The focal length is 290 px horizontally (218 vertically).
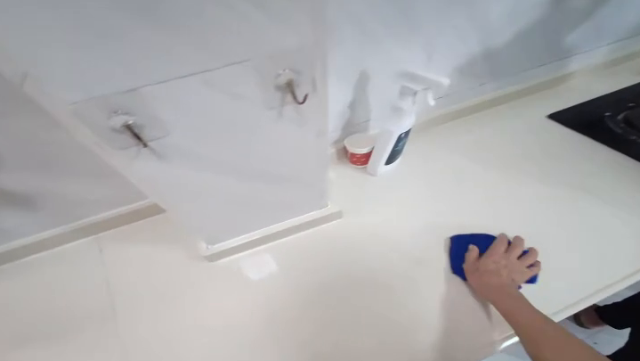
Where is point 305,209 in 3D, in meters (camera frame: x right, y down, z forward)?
(-0.030, 0.074, 0.556)

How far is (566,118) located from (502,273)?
66.6 cm

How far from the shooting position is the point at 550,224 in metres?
0.591

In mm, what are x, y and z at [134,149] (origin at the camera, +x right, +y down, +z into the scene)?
(-183, -38, 292)

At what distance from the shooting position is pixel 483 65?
753mm

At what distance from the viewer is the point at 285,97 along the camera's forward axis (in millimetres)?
330

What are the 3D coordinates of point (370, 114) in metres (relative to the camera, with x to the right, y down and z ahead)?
(0.104, -0.178, 0.688)

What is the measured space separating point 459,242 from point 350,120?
39.6 cm

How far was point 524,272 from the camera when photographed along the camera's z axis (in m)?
0.472

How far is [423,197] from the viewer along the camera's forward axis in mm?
651

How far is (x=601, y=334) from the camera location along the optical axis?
1066 millimetres

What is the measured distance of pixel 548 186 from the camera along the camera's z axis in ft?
2.215

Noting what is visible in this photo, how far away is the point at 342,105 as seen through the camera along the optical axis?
63.7cm

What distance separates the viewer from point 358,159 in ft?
2.284
